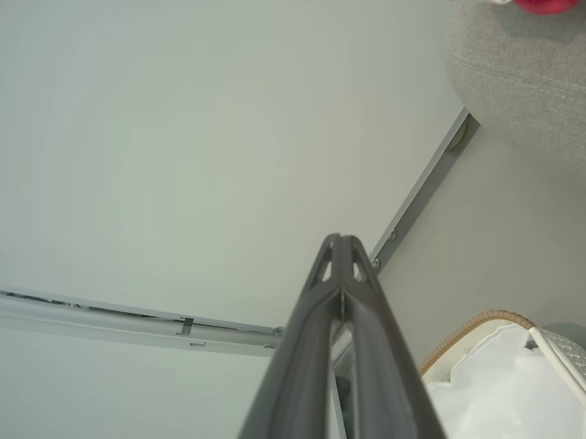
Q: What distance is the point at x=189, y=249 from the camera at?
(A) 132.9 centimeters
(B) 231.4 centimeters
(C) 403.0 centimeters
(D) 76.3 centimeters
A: D
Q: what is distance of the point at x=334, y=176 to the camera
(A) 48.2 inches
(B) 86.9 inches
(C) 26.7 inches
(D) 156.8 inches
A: C
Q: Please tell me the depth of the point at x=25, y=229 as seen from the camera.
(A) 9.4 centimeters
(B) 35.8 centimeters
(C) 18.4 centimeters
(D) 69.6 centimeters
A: D
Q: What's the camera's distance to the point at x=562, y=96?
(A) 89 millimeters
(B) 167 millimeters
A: B
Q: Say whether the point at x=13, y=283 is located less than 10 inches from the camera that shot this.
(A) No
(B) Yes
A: A
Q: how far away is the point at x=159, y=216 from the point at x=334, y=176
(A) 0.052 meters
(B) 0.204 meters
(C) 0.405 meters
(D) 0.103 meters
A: C
